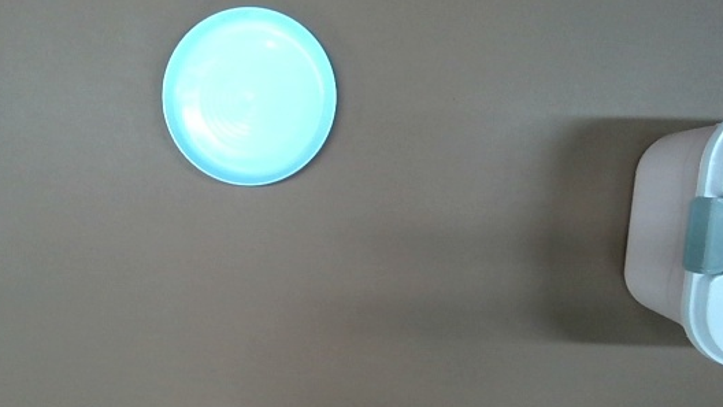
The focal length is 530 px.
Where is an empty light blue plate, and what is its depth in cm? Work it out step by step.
Position in the image: (249, 76)
Opposite edges: (249, 7), (249, 185)
Size in the image = 185 - 7 = 178 px
Physical size ≈ 18.5 cm
Distance = focal length · physical size / size in the image = 530 · 18.5 / 178 = 55.1 cm
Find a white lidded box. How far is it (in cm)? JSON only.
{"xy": [678, 250], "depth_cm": 49.5}
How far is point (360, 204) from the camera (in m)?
0.594
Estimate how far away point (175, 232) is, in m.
0.600
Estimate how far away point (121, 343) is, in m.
0.618
